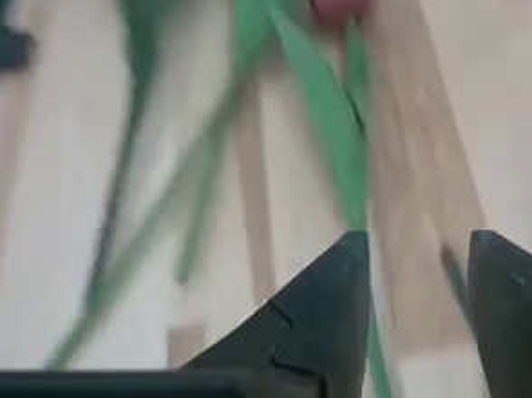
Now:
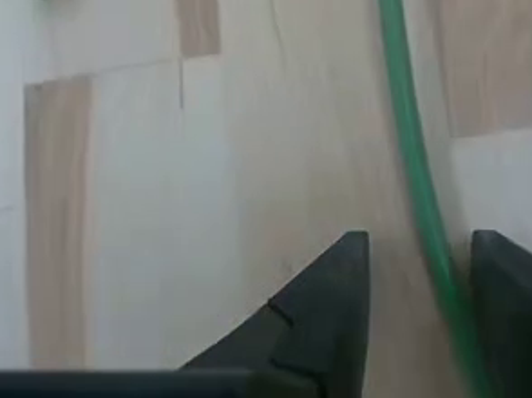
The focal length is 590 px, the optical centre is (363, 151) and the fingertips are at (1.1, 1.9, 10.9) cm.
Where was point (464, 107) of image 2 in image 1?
[404, 338]
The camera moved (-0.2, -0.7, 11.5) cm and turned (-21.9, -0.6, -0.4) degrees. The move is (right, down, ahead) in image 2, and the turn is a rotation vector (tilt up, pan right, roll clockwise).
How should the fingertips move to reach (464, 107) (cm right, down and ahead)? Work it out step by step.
Same point in image 1: (404, 338)
Lens distortion: small
Without the rotation = (404, 338) rotated by (21.9, 0.6, 0.4) degrees = (408, 107)
Shift in x = 408 − 464 = -56 px
Pixels from centre = 408 − 363 = 45 px
Depth = (focal length × move right − pixels from centre × move ahead) / shift = (590 × (-0.2) − 45 × 11.5) / (-56) = (-118 − 517.5) / (-56) = -635.5 / (-56) = 11.3 cm
Right of the camera = (x − centre x) × depth / focal length = (464 − 363) × 11.3 / 590 = 1.9 cm
Down from the camera = (y − centre y) × depth / focal length = (107 − 151) × 11.3 / 590 = -0.8 cm
Offset = (right, down, depth) − fingertips = (1.9, -0.8, 11.3) − (1.1, 1.9, 10.9) = (0.8, -2.7, 0.4) cm
Between the fingers? no
